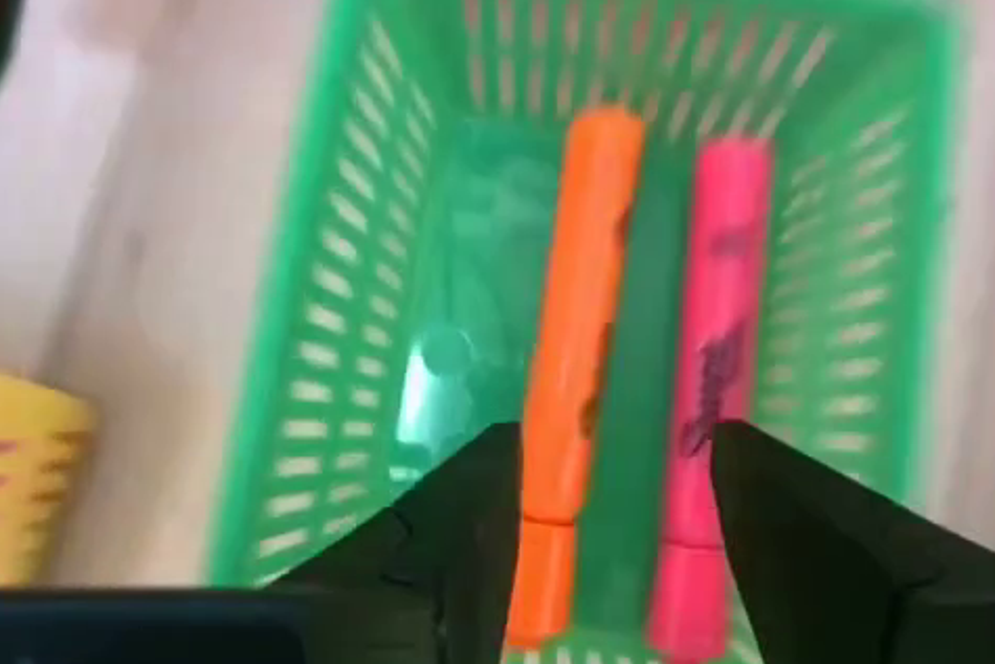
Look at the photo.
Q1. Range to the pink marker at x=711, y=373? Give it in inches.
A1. 5.9 in

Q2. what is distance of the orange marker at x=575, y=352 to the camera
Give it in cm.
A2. 15.2 cm

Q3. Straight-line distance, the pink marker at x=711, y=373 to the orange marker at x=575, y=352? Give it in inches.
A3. 1.2 in

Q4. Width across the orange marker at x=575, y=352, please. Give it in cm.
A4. 1.7 cm

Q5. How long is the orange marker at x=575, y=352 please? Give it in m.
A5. 0.124 m

